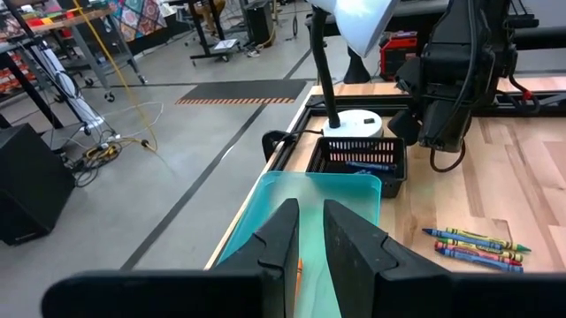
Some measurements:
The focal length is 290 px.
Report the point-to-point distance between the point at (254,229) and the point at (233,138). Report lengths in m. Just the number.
2.0
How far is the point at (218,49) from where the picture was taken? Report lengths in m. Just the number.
4.2
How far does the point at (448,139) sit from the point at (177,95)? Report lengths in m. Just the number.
3.5
